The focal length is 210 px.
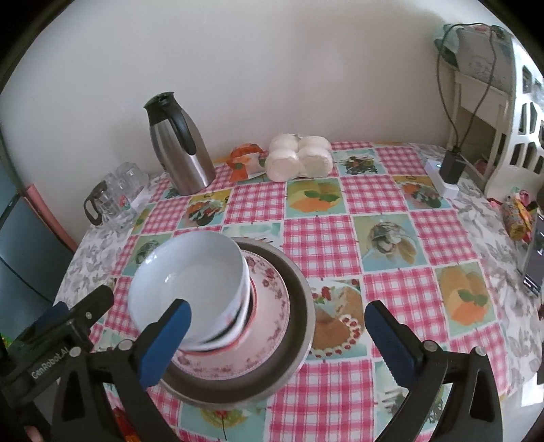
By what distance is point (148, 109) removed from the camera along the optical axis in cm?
34.6

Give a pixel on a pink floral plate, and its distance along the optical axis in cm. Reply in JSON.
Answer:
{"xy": [272, 299], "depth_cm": 25.9}

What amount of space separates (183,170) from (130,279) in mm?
289

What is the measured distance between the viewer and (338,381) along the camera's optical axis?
7.97 inches

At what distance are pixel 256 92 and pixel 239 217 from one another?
37.2cm

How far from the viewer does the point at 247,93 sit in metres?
0.479

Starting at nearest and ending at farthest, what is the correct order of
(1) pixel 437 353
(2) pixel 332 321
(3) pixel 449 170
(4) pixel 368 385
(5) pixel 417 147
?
(1) pixel 437 353
(4) pixel 368 385
(2) pixel 332 321
(3) pixel 449 170
(5) pixel 417 147

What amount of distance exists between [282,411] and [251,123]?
665mm

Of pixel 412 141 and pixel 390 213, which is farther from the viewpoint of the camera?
pixel 412 141

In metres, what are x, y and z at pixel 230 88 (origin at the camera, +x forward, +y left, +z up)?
(0.465, 0.128, 0.424)

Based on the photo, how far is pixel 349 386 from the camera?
0.641 feet

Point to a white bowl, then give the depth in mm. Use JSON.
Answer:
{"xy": [190, 272], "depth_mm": 193}

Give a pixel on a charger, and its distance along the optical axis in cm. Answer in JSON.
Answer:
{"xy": [448, 170], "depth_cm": 31.1}

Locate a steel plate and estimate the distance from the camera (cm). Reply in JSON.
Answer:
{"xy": [299, 312], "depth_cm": 22.7}

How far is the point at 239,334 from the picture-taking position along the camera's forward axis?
0.172 meters

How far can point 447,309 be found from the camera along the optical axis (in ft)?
0.716

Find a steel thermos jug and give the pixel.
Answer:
[180, 150]

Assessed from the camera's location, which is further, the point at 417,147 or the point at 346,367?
the point at 417,147

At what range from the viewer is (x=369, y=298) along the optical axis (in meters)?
0.264

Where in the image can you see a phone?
(534, 258)

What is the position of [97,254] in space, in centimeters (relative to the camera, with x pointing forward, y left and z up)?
(44.9, 53.2, -4.4)

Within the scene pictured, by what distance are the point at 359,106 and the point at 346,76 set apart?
0.329ft

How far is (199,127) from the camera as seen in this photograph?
55.6cm
